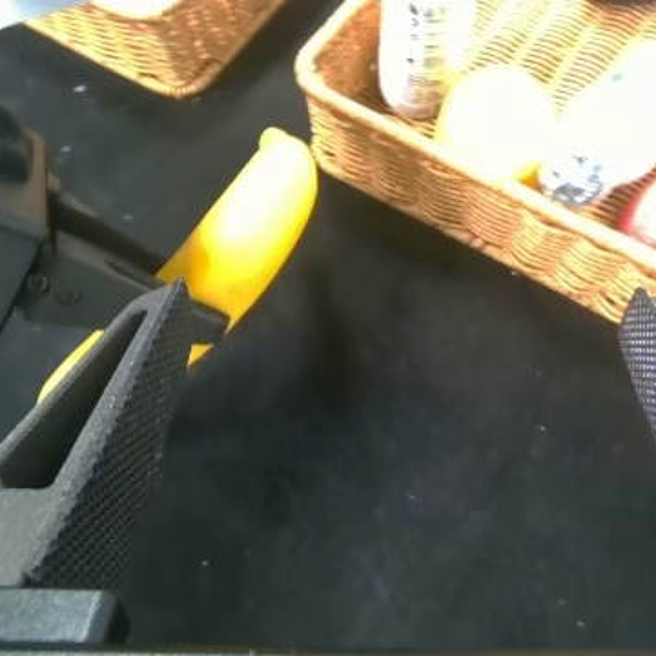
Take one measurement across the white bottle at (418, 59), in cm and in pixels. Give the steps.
Real span ≈ 4.9 cm
Opposite edges: (379, 59), (465, 59)
Span in pixels = 465 − 379 = 86 px
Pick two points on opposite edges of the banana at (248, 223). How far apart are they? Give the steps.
Real span ≈ 3.5 cm
Opposite edges: (218, 201), (288, 253)
Span in pixels = √((288 − 218)² + (253 − 201)²) = 87 px
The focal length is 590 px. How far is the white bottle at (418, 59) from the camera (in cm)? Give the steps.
Distance = focal length × real span / span in pixels = 590 × 4.9 / 86 = 33.6 cm
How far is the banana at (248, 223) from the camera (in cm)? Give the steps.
Distance = focal length × real span / span in pixels = 590 × 3.5 / 87 = 23.7 cm
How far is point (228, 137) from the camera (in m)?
0.39
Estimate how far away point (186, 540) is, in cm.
29.3
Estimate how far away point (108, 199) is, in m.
0.38
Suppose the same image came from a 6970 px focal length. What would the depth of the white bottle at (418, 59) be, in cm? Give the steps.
Distance = focal length × real span / span in pixels = 6970 × 4.9 / 86 = 397.1 cm
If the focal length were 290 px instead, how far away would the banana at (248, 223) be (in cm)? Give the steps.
Distance = focal length × real span / span in pixels = 290 × 3.5 / 87 = 11.7 cm
